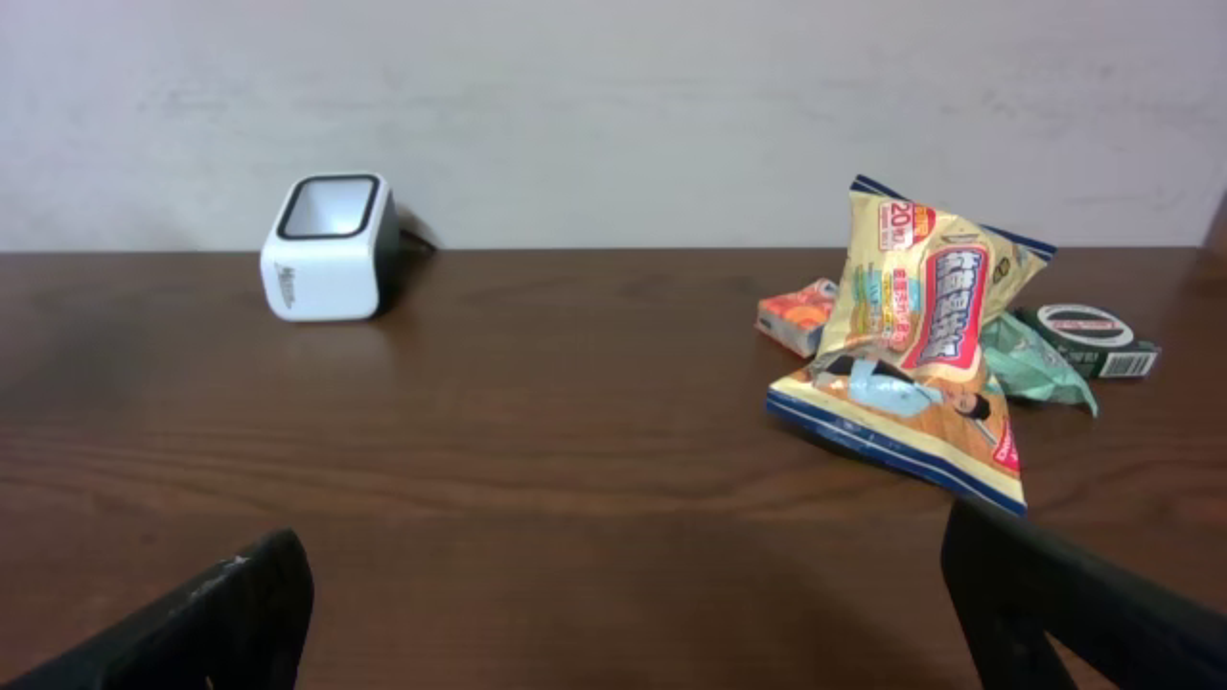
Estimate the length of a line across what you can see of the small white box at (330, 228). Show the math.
Physical size ≈ 12.1 cm
Edges: (330, 175), (330, 321)
Size in the image = 321 - 175 = 146 px
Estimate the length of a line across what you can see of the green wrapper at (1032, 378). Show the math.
Physical size ≈ 3.8 cm
Edges: (1016, 395), (1058, 353)
Size in the image = sqrt((1058 - 1016)^2 + (395 - 353)^2) = 59 px
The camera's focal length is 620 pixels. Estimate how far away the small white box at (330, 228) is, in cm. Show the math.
Distance = focal length * physical size / size in the image = 620 * 12.1 / 146 = 51.4 cm
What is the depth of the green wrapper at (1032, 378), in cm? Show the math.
Distance = focal length * physical size / size in the image = 620 * 3.8 / 59 = 39.9 cm
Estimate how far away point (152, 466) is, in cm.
35.7
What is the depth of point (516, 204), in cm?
59.3
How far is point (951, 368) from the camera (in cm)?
32.5
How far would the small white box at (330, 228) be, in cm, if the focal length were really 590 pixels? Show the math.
Distance = focal length * physical size / size in the image = 590 * 12.1 / 146 = 48.9 cm
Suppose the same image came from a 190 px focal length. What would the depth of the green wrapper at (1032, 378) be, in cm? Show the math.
Distance = focal length * physical size / size in the image = 190 * 3.8 / 59 = 12.2 cm
